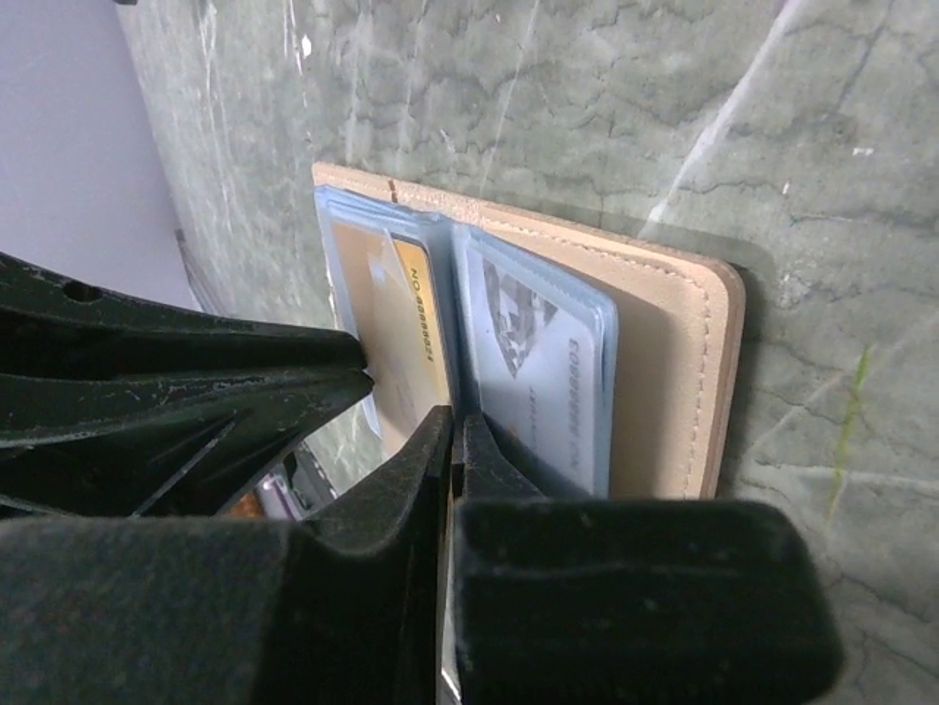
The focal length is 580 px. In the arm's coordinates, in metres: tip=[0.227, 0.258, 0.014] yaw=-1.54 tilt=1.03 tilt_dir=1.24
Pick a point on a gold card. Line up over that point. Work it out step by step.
Gold card: at (386, 270)
Where the gripper would land: (487, 406)
Error right in the image ≈ -0.028 m
Error up in the image ≈ 0.031 m
Image right, in the arm's axes = (cos(yaw), sin(yaw)) = (cos(-1.54), sin(-1.54)) = (0.031, -1.000)
Image up, in the arm's axes = (-sin(yaw), cos(yaw)) = (1.000, 0.031)
Move = error right * image right + error up * image up = -0.028 * (0.031, -1.000) + 0.031 * (1.000, 0.031) = (0.030, 0.029) m
Target = tip + move = (0.227, 0.258) + (0.030, 0.029) = (0.257, 0.287) m
Distance to move = sqrt(0.030^2 + 0.029^2) = 0.042 m
Lined up before the move (within 0.02 m)? 0.042 >= 0.02, so no
